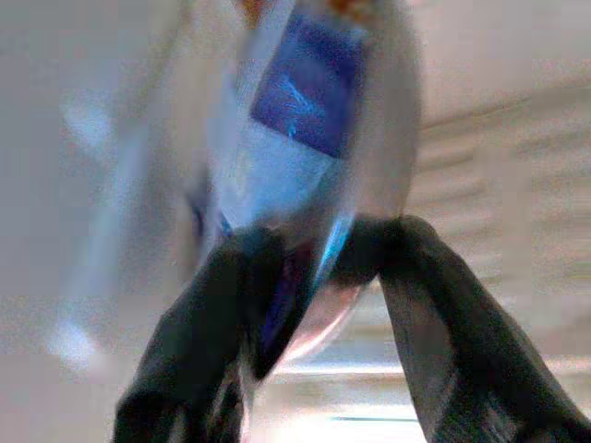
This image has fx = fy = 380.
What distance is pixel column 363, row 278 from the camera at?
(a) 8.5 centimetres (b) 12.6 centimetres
(a)
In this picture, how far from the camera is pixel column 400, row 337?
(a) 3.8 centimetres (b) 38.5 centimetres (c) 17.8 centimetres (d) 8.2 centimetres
(d)
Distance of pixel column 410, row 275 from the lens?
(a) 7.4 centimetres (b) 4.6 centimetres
(a)
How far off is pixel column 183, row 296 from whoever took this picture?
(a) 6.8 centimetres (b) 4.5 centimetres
(a)
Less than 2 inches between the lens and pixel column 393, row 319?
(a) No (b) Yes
(a)
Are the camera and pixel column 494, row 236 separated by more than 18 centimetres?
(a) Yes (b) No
(a)
